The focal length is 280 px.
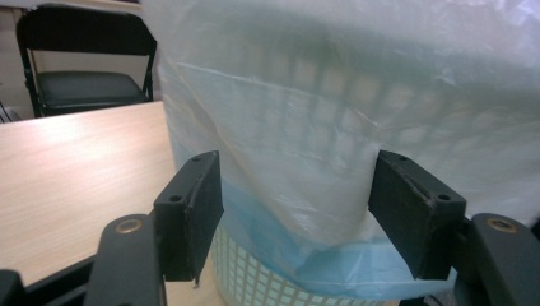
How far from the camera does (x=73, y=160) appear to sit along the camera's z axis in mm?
407

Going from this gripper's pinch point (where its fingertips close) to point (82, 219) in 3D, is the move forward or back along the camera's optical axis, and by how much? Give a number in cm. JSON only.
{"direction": "forward", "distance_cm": 20.6}

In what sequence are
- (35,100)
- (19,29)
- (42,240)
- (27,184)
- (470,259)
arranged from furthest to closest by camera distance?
1. (35,100)
2. (19,29)
3. (27,184)
4. (42,240)
5. (470,259)

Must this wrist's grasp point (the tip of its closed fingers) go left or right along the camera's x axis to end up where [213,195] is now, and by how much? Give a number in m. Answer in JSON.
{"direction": "left", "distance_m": 0.029}

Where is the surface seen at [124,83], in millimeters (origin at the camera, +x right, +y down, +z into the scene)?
(-710, -339, 1336)

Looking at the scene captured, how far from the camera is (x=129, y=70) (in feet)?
5.044

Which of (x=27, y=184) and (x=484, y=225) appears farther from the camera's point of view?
(x=27, y=184)

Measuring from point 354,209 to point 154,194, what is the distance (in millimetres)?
337

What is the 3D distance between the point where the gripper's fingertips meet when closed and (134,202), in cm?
31.5

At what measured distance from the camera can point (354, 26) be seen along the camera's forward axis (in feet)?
0.269

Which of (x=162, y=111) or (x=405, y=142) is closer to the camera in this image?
(x=405, y=142)

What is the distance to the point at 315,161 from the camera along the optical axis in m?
0.106

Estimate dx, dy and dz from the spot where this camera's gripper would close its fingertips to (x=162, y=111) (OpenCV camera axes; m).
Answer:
(-0.249, -0.100, 0.498)

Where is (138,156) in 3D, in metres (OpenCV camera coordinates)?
(-0.215, 0.005, 0.448)

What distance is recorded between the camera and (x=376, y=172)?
0.319 feet

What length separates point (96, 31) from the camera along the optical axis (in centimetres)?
99.0

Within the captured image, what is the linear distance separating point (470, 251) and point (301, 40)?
0.074 m

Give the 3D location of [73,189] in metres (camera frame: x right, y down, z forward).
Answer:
(-0.257, 0.047, 0.357)

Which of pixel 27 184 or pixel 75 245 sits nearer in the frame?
pixel 75 245

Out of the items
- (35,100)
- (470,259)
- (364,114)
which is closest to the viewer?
(470,259)

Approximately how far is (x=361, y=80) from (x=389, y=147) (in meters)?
0.029

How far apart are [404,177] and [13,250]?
36.2 centimetres

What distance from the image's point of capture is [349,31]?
0.271 ft

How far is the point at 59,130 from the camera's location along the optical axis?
466 millimetres

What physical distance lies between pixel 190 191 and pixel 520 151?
0.116 metres

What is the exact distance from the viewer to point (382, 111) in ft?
0.301

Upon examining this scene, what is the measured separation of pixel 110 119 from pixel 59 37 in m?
0.678
